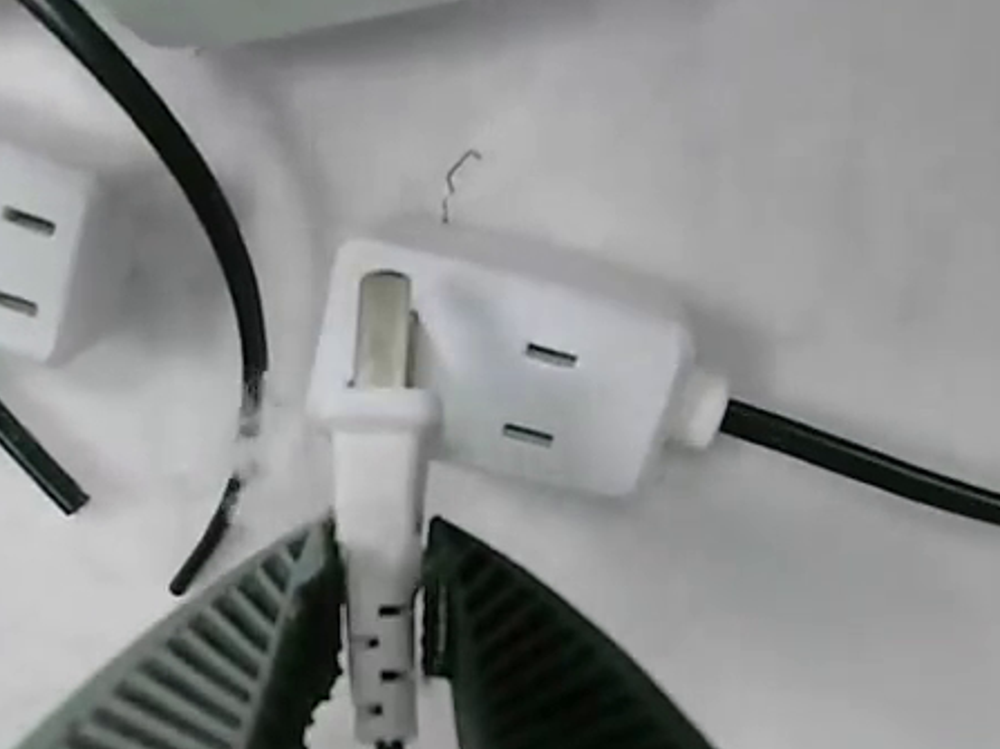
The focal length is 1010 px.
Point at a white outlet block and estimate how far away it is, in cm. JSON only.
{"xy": [555, 358], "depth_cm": 14.0}
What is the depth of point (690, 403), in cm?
14.5
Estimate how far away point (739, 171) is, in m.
0.140
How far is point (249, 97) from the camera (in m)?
0.150
